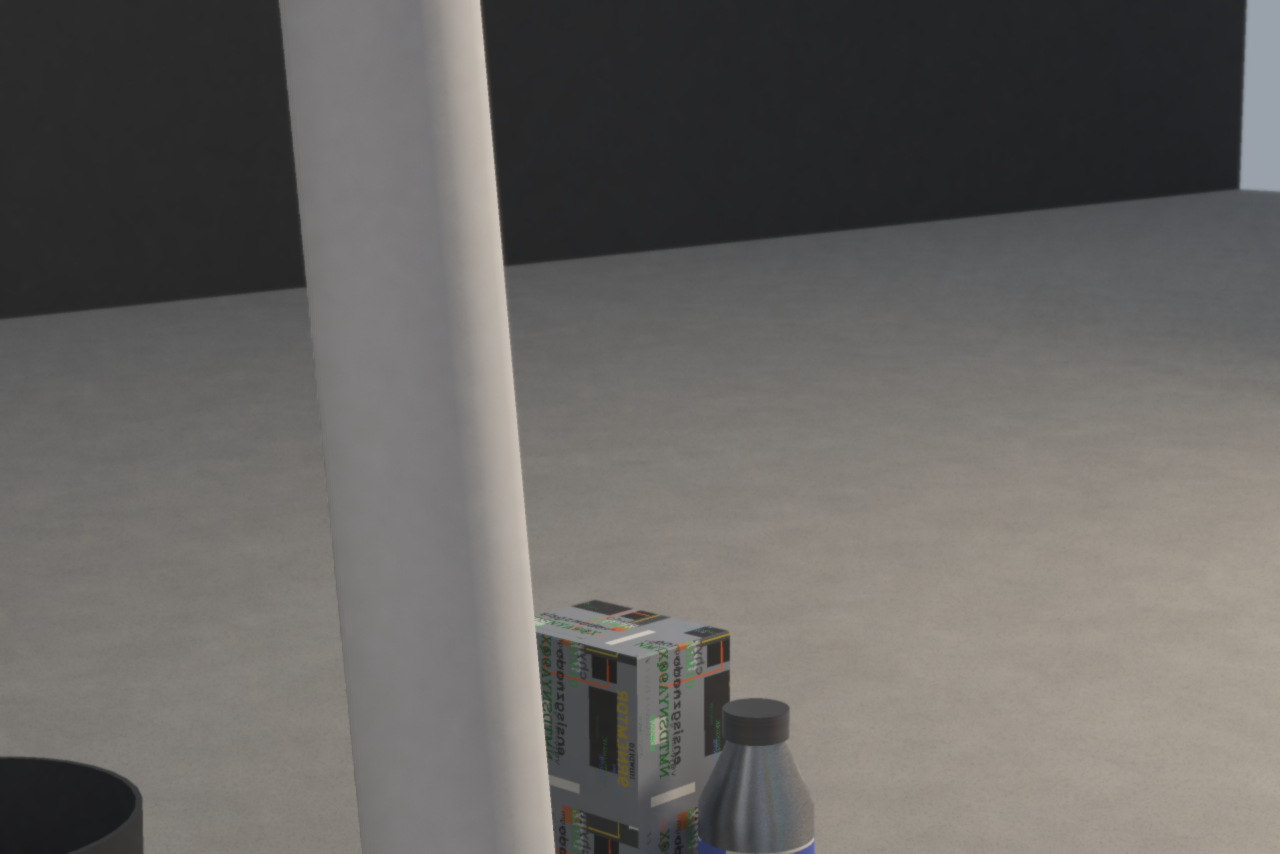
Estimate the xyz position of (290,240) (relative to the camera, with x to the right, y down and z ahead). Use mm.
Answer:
(-570, -304, 3834)

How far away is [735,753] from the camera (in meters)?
1.043

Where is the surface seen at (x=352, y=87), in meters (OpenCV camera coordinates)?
(-0.076, -0.090, 0.622)

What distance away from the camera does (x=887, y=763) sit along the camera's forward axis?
142.7 centimetres

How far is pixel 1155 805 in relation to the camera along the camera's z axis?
1349 millimetres

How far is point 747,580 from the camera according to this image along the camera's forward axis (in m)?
1.882

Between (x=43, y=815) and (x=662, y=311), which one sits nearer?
(x=43, y=815)

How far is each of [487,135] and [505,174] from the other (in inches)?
137.96

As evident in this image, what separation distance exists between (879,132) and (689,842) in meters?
3.817

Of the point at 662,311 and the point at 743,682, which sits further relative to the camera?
the point at 662,311

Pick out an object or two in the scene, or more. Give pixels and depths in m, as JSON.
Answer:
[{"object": "bottle", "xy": [756, 787], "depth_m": 1.036}]

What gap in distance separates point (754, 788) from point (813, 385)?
181.9 cm

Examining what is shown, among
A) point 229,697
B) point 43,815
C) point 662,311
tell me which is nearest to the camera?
point 43,815

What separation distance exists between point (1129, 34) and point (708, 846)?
4.537 metres

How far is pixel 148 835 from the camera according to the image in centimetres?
131.4

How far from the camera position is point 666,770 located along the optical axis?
3.479ft

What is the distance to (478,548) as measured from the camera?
63.8 centimetres

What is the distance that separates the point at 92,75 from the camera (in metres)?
3.551
